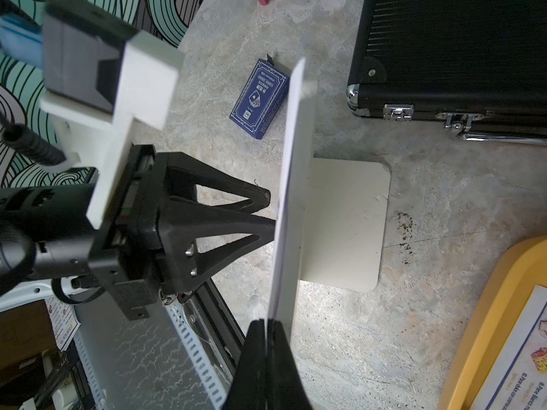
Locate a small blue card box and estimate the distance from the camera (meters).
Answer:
(258, 97), 0.332 meters

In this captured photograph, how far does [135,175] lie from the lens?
0.465ft

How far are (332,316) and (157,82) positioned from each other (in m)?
0.31

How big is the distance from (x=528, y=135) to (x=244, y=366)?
307mm

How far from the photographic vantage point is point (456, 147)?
25.4 cm

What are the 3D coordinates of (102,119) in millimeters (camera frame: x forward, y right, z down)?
(94, -74, -34)

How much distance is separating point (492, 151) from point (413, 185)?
0.07m

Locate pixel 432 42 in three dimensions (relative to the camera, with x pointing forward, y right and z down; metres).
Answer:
(0.210, 0.140, -0.134)

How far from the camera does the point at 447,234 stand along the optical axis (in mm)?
257

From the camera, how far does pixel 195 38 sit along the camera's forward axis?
0.41 m

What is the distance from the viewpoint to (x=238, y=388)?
6.2 centimetres

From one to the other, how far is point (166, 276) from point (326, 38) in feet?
1.07

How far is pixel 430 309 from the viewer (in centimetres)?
26.3

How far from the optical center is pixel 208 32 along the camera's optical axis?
396mm

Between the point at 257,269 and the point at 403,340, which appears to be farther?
the point at 257,269

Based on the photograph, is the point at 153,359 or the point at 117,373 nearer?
the point at 153,359

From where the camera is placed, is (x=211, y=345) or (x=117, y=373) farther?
(x=117, y=373)

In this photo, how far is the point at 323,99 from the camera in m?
0.31
